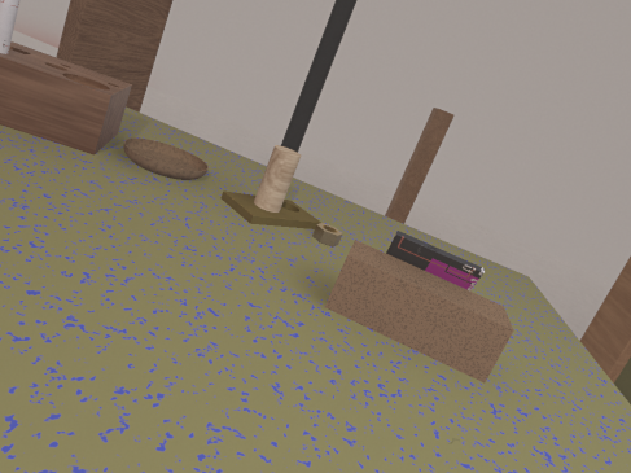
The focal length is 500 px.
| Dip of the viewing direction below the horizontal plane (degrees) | 17° |
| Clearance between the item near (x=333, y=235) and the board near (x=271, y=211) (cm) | 1.2 centimeters |
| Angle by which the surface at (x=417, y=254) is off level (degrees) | 60° |
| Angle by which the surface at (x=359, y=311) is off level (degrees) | 90° |
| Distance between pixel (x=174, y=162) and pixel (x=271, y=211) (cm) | 13.9 centimeters |
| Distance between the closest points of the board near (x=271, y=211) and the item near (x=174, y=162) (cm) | 3.6 centimeters |
